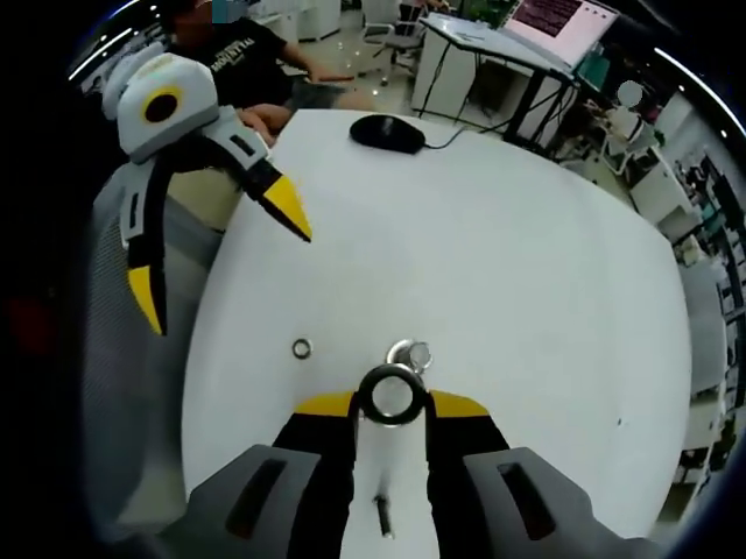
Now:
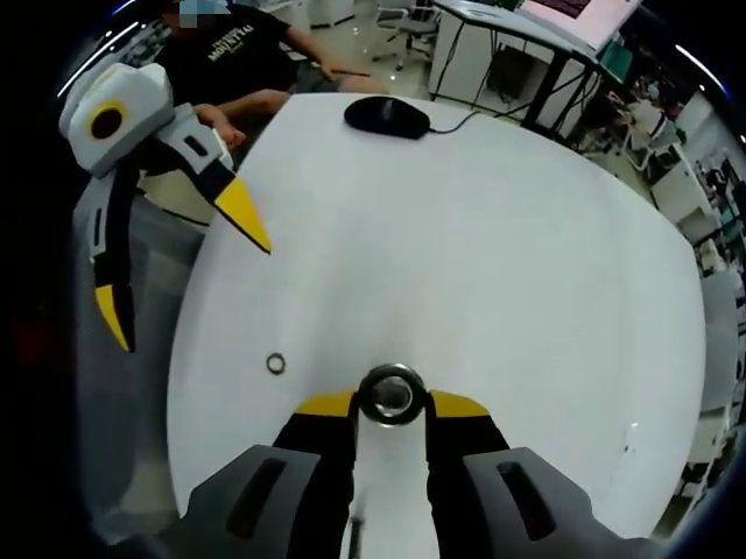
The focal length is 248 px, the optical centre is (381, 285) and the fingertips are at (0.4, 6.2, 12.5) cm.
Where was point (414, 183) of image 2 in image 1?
[414, 191]
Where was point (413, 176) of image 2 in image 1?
[413, 186]
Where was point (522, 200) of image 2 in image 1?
[507, 206]
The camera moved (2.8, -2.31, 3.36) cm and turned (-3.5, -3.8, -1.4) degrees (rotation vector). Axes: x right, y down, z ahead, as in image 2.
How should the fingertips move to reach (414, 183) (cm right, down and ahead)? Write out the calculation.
Match in image 1: (414, 191)
Lens distortion: small
Without the rotation = (414, 191) rotated by (3.5, 3.8, 1.4) degrees = (435, 173)
Parallax in x = 435 − 414 = 21 px
Pixels from centre = 435 − 381 = 54 px
Depth = (focal length × move right − pixels from centre × move ahead) / parallax = (248 × 2.8 − 54 × 3.36) / 21 = (694.4 − 181.44) / 21 = 512.96 / 21 = 24.4 cm
Right of the camera ≈ 3.5 cm
Down from the camera ≈ -10.7 cm
From the fingertips = (right, down, depth) − fingertips = (3.5, -10.7, 24.4) − (0.4, 6.2, 12.5) = (3.1, -16.9, 11.9) cm
Between the fingers? no
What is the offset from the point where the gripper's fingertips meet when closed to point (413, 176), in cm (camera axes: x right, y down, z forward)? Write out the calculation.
Match in image 1: (413, 186)
Lens distortion: small
Without the rotation = (413, 186) rotated by (3.5, 3.8, 1.4) degrees = (434, 168)
Parallax in x = 434 − 413 = 21 px
Pixels from centre = 434 − 381 = 53 px
Depth = (focal length × move right − pixels from centre × move ahead) / parallax = (248 × 2.8 − 53 × 3.36) / 21 = (694.4 − 178.08) / 21 = 516.32 / 21 = 24.6 cm
Right of the camera ≈ 3.4 cm
Down from the camera ≈ -11.7 cm
From the fingertips = (right, down, depth) − fingertips = (3.4, -11.7, 24.6) − (0.4, 6.2, 12.5) = (3.0, -17.9, 12.1) cm
Between the fingers? no
